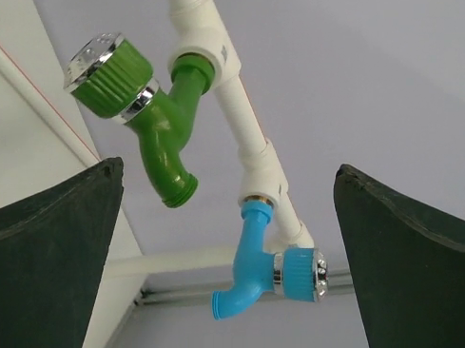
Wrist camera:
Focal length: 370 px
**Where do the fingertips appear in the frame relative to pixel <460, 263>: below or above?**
above

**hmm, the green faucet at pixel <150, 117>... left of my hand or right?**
left

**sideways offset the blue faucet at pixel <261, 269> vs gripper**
right: 2.5 cm

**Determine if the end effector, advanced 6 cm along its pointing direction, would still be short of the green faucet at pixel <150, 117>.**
no

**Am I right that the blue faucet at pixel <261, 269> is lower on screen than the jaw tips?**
yes

